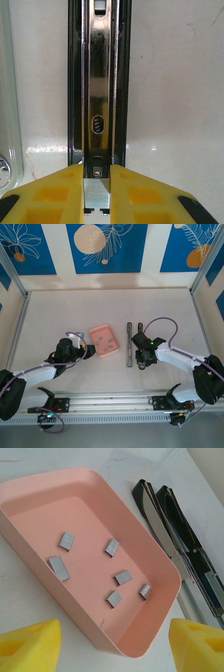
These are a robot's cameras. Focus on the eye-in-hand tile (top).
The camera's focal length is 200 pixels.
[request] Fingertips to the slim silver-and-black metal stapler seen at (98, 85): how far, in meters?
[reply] Approximately 0.043 meters.
